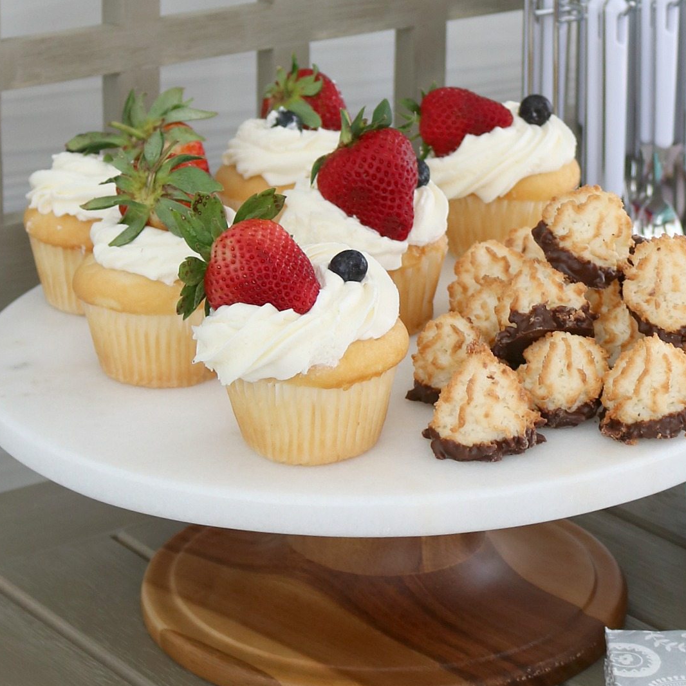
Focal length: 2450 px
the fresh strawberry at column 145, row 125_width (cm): 4
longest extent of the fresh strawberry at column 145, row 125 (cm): 6
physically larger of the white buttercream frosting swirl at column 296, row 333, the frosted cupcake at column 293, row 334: frosted cupcake
